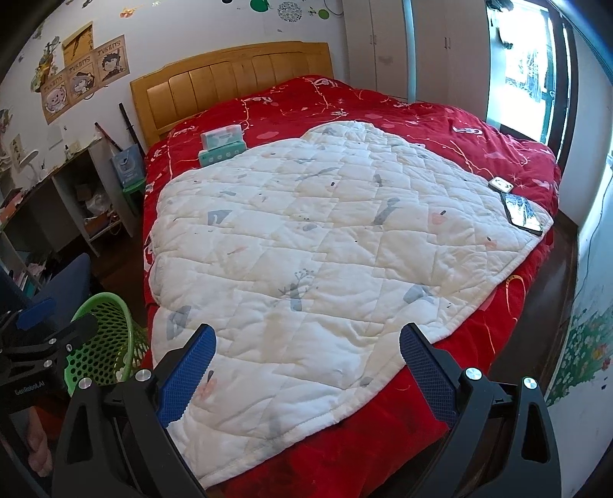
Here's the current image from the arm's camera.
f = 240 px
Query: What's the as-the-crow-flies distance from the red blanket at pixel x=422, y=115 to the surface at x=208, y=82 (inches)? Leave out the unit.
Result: 60.0
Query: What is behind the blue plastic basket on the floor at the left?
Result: The plastic basket on the floor at the left is green, not blue.
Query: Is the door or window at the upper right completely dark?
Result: No, bright light is coming through it.
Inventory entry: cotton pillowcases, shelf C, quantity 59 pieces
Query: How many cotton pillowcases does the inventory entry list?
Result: The entry lists 59 pieces.
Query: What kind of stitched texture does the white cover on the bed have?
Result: Quilted, with puffy stitched sections
